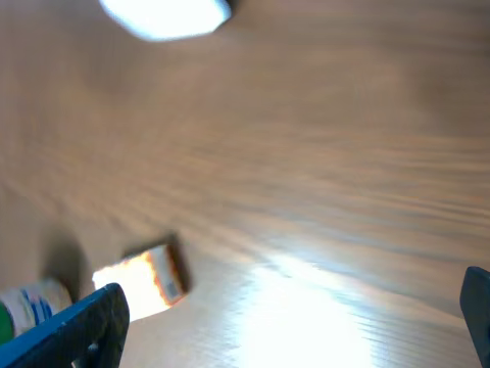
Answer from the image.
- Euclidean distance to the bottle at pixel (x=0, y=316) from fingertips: 333 millimetres
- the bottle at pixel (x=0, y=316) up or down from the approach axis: down
